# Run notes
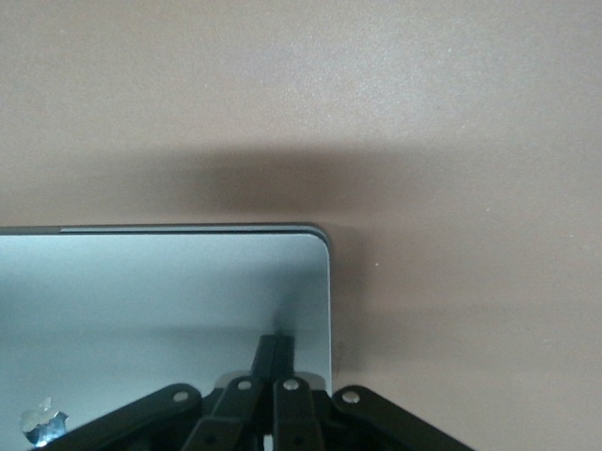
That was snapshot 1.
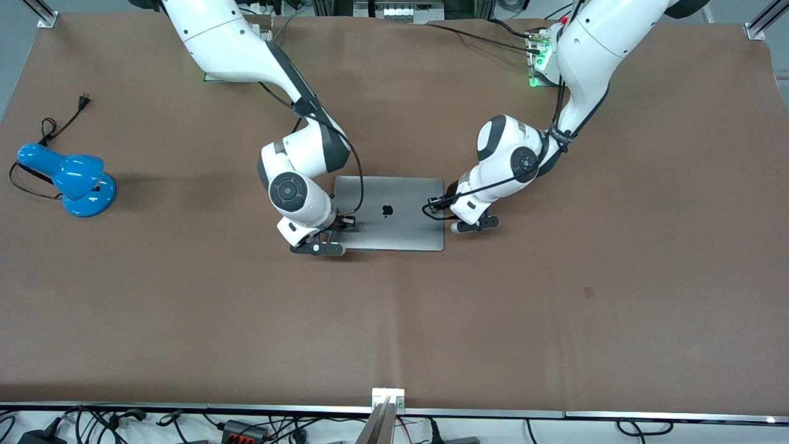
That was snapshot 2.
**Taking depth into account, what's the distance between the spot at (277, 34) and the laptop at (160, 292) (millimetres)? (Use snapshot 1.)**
~125mm

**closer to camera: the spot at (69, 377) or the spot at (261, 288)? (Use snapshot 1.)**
the spot at (261, 288)

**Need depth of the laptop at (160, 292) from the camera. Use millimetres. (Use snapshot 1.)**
169mm.

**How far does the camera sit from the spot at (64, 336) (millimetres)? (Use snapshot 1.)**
Looks like 182mm.

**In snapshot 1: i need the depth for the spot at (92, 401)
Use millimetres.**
192mm.

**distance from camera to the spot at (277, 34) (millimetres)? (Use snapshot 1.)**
Close to 147mm.

